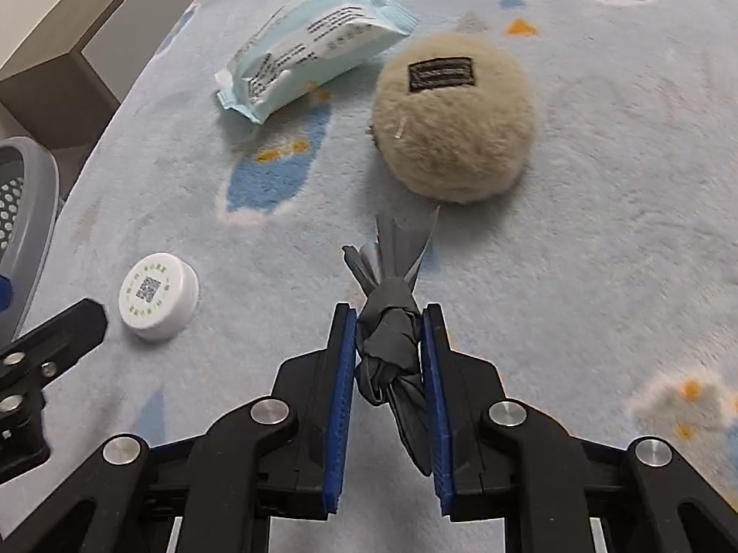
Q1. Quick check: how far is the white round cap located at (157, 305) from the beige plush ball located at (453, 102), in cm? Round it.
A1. Looks like 14 centimeters.

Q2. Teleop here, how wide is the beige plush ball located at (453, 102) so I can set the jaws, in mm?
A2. I'd put it at 61 millimeters.

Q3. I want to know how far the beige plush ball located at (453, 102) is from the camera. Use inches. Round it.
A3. About 6 inches.

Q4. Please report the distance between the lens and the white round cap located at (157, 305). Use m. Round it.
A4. Close to 0.18 meters.

